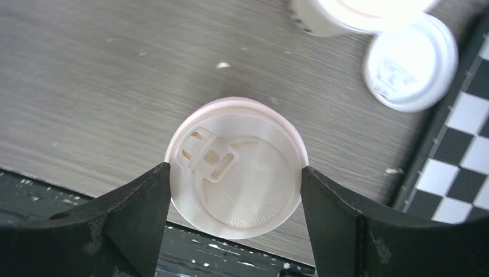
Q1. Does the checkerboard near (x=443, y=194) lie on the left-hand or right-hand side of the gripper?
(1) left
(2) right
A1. 2

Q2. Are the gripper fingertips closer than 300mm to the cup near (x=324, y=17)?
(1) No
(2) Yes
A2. 2

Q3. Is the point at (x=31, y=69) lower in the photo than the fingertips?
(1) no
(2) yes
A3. 1

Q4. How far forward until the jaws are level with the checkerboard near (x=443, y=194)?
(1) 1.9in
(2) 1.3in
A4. 1

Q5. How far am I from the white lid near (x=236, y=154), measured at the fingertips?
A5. 0.6in.

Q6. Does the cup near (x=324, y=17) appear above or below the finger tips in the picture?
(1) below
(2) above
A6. 2

